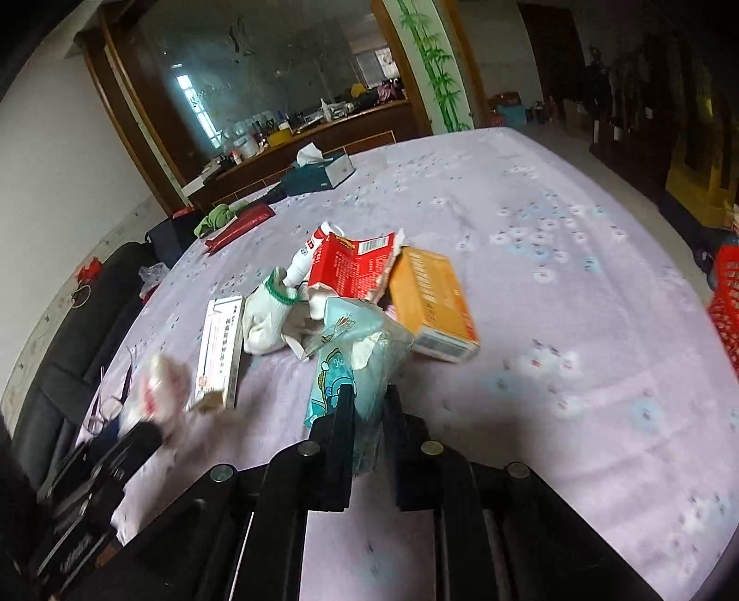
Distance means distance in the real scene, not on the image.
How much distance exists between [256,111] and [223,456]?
132.64 inches

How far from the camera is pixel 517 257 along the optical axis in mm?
231

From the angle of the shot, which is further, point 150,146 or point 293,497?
point 150,146

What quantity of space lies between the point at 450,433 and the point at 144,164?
1.905 m

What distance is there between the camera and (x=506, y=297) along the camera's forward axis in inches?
8.11

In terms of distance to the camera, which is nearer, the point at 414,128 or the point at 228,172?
the point at 414,128

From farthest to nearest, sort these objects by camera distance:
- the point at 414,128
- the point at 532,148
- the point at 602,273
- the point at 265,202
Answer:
1. the point at 414,128
2. the point at 265,202
3. the point at 532,148
4. the point at 602,273

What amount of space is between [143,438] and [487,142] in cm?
69.9

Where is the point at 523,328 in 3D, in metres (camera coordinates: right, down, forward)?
(0.115, 0.007, 0.182)

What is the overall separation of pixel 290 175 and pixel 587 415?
65.3 cm

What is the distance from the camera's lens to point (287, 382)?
226 millimetres

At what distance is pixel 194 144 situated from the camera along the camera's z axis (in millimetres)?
1189

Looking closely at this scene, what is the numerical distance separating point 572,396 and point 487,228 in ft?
0.665

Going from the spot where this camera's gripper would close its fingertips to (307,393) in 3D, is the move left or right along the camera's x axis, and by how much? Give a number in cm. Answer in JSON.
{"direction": "left", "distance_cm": 4.5}

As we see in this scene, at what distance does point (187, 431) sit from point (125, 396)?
0.212m

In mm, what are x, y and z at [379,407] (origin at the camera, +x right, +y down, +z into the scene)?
(6, 34, 106)

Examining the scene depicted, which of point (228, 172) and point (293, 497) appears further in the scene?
point (228, 172)

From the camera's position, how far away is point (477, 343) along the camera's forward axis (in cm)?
17.1

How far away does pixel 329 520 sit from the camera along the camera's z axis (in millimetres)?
137

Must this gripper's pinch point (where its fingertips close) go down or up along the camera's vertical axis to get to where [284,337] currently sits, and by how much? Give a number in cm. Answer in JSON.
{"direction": "up", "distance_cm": 2.2}

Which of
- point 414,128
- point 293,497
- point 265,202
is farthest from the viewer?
point 414,128

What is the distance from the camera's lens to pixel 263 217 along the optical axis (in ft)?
1.792

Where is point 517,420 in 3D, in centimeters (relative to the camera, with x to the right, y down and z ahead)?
(9.1, 5.9, 14.3)

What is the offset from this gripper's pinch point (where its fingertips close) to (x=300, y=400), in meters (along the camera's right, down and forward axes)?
(-0.050, 0.026, 0.080)

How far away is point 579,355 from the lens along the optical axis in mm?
149

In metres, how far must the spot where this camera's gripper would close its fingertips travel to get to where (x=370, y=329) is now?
0.037

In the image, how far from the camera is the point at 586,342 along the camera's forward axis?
0.500 feet
